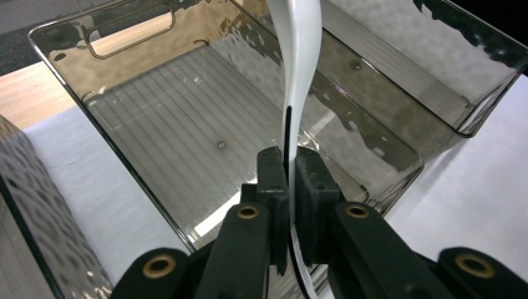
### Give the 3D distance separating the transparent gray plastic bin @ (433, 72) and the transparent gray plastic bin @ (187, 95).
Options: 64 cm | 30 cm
30 cm

